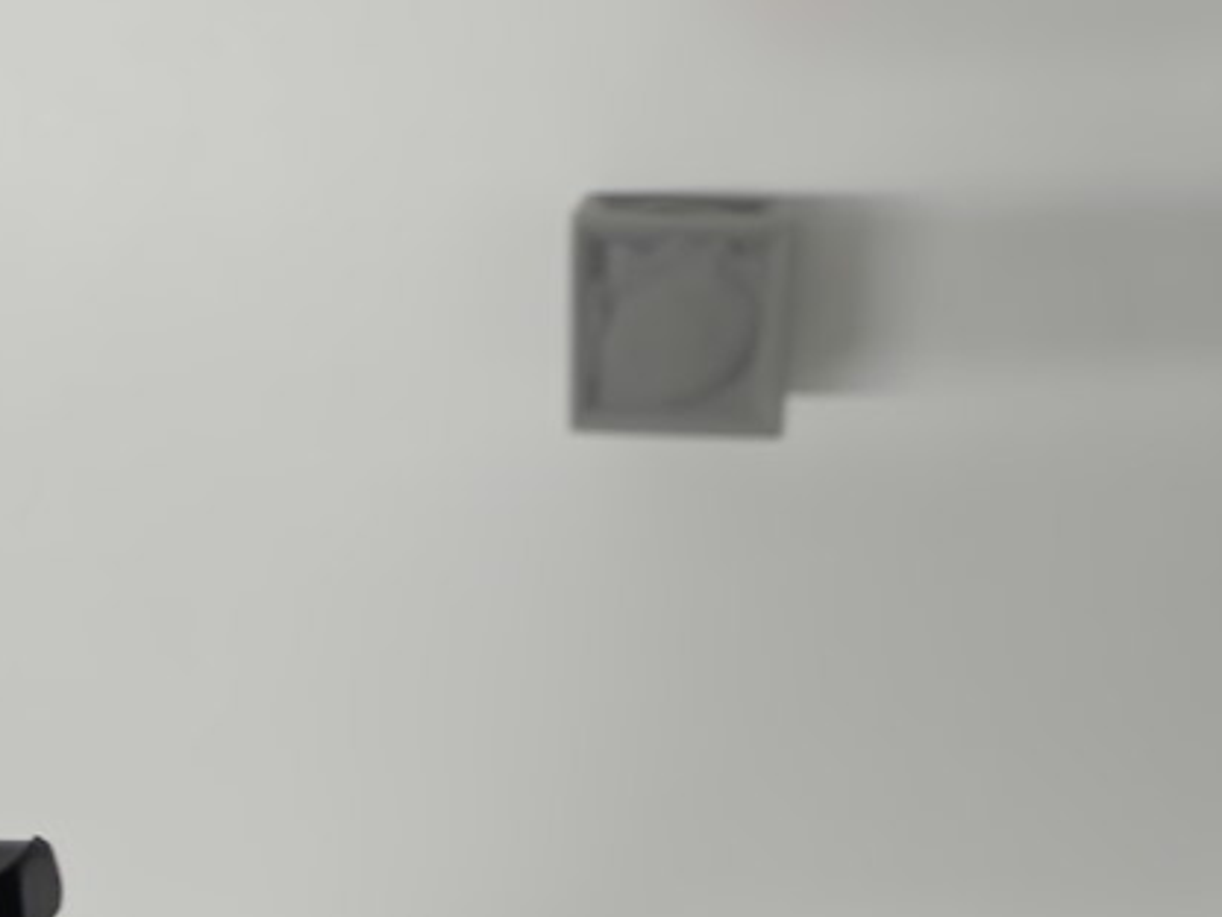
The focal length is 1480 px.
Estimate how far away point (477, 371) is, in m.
0.414
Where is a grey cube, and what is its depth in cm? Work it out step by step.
Position in the image: (682, 277)
Edge pixels: (574, 310), (789, 317)
Apparent span = sqrt((789 - 574)^2 + (317 - 310)^2) = 215 px
Real span: about 5.2 cm
Depth = focal length * real span / apparent span = 1480 * 5.2 / 215 = 35.8 cm
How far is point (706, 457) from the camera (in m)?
0.420
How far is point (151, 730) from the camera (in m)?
0.446
